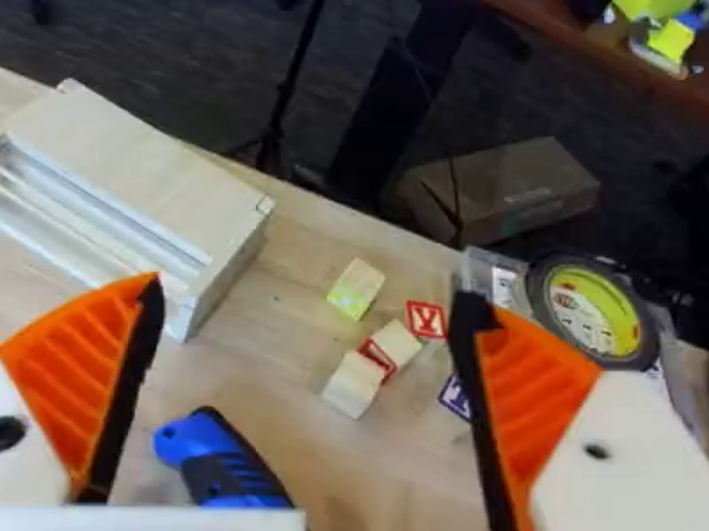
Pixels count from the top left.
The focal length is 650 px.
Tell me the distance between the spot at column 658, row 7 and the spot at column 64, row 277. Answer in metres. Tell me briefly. About 1.26 metres apart.
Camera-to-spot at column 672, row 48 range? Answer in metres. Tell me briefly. Close to 1.27 metres.
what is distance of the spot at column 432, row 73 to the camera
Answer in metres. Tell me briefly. It's 1.43 metres away.
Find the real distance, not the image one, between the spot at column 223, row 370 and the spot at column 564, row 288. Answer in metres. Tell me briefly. Around 0.28 metres, point to point.
